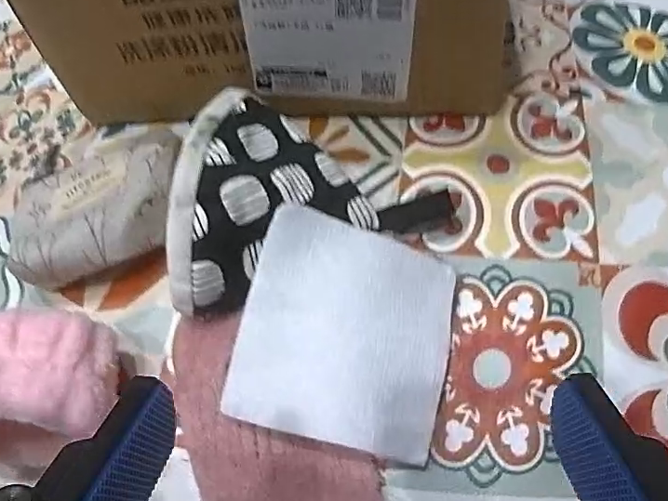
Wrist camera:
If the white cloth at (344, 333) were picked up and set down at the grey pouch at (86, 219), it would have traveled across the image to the left.
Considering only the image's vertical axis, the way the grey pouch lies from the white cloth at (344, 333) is up.
